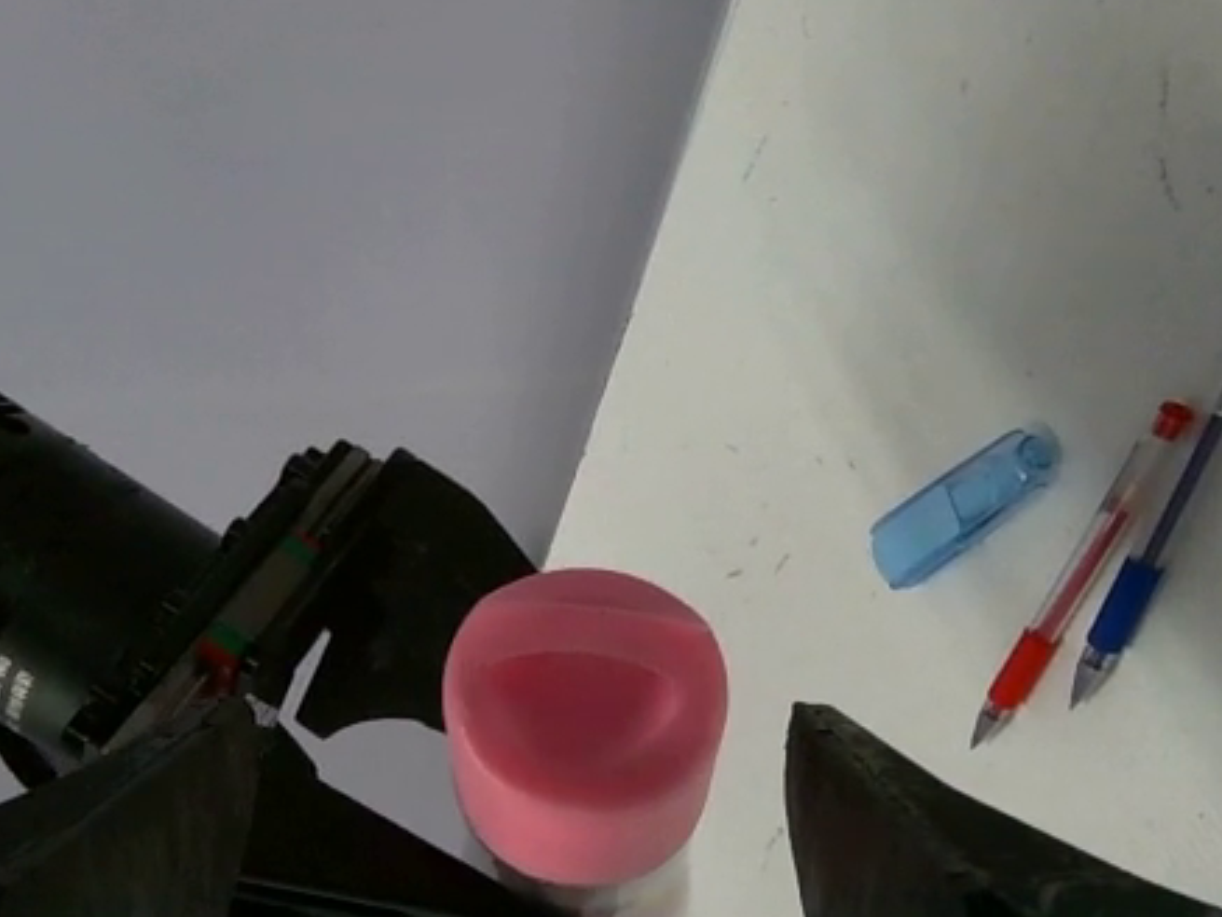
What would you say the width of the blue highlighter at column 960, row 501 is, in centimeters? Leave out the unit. 2.4
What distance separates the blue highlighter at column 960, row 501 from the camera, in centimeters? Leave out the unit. 36.1
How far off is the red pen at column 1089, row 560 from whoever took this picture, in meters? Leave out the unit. 0.325
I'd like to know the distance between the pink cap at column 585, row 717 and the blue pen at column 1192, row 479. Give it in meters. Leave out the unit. 0.219
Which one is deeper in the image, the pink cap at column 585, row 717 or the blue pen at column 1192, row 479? blue pen
